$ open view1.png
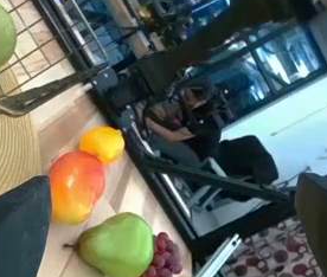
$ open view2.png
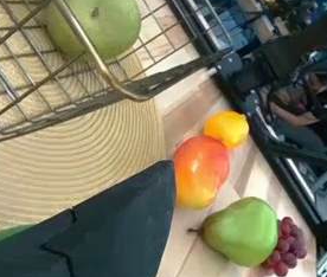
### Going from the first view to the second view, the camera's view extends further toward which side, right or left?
left

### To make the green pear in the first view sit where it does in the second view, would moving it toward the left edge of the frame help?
no

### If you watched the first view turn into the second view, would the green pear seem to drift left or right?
right

